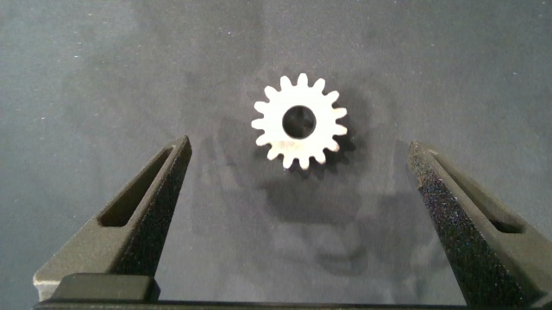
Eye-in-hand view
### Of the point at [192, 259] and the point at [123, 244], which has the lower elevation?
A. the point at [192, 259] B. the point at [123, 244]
A

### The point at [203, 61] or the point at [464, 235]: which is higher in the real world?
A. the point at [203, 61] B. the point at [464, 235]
B

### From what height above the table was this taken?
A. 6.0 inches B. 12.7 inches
A

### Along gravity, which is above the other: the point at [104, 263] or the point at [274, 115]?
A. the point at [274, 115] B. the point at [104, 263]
B

